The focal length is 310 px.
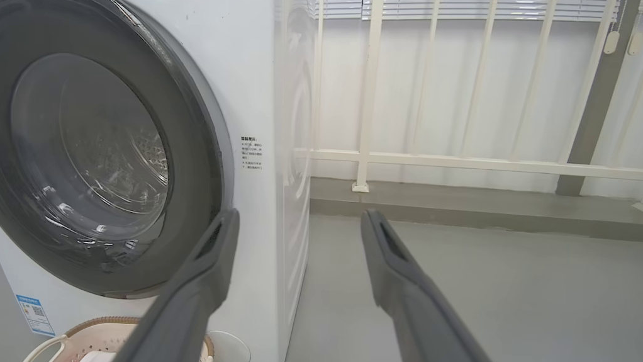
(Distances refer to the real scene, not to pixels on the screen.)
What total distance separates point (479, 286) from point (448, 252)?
186mm

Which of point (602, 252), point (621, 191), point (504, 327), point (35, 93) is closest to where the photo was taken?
point (35, 93)

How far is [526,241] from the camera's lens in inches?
49.21

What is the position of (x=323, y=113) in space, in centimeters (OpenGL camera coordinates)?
(0.1, 31.2, -145.2)

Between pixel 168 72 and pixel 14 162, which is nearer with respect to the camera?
pixel 168 72

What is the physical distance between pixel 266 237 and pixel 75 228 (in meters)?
0.36

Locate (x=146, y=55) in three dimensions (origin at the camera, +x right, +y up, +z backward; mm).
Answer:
(-218, 157, -368)

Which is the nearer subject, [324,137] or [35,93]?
[35,93]

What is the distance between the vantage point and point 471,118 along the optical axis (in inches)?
52.90

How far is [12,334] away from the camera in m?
0.66

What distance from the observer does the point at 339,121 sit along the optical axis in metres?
1.47

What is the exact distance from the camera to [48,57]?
1.386 feet

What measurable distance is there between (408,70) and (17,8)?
1314 millimetres

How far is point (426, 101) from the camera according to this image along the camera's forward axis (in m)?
1.43

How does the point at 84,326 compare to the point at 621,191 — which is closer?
the point at 84,326

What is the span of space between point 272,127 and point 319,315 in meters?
0.58

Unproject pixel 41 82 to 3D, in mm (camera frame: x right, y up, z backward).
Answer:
(-458, 164, -457)

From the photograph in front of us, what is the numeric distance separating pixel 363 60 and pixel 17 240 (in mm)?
1310

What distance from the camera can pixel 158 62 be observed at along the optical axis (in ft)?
1.20

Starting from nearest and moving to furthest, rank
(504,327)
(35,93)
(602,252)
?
(35,93) → (504,327) → (602,252)

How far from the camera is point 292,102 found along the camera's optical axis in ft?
1.70

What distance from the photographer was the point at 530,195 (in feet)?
4.99

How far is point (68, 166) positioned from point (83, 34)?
283 millimetres
